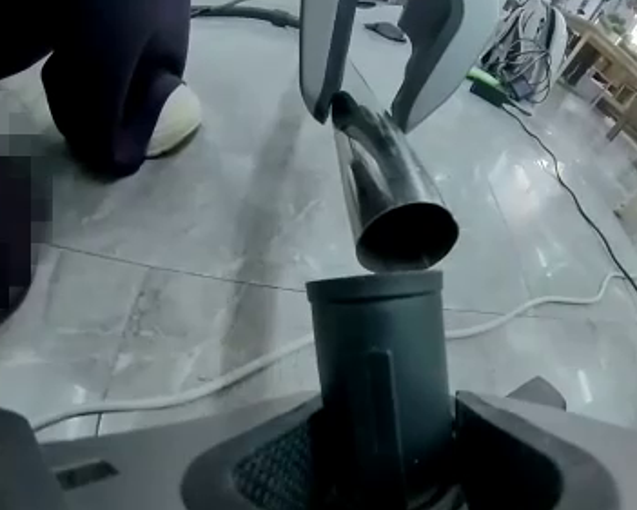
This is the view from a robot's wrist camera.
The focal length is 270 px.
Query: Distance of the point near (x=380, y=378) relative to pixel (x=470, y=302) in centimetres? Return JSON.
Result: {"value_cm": 22.2}
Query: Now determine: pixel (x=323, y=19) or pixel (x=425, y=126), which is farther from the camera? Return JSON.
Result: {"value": "pixel (x=425, y=126)"}
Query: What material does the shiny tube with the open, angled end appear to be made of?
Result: Polished metal
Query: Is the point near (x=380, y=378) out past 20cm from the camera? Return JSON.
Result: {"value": false}
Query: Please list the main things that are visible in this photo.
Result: The photo shows two grippers, a shiny tube, a dark cylinder, several cables, a tiled floor, part of a person's leg and shoe, and some wooden furniture.
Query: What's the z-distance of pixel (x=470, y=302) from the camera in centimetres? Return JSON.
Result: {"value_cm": 25.4}
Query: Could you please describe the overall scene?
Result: Two grippers face each other above a pale, glossy tiled floor, each holding a tubular part, with the open ends of the parts close together. Part of a person in dark trousers and a light shoe is visible at the upper left. Cables run across the floor, and wooden furniture stands in the background at the upper right.
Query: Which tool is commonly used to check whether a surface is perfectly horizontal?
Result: A spirit level
